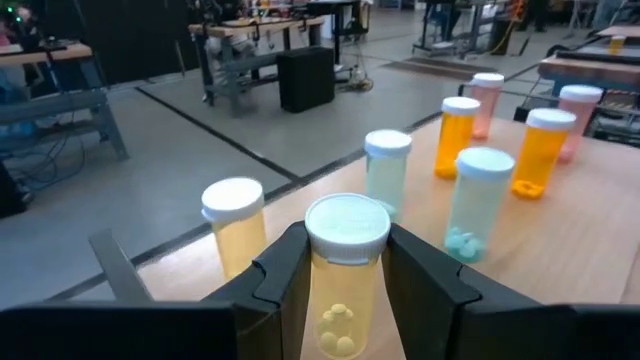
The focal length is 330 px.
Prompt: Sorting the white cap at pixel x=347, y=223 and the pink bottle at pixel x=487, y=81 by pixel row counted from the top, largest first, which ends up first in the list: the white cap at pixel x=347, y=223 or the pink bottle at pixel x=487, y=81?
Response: the white cap

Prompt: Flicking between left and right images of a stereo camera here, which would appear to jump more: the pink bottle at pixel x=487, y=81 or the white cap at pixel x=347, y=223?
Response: the white cap

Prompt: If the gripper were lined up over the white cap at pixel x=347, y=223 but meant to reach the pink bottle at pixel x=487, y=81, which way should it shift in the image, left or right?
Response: right

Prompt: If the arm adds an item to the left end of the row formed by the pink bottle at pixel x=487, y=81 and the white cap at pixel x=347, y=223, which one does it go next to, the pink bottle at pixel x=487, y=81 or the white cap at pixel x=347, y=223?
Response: the white cap

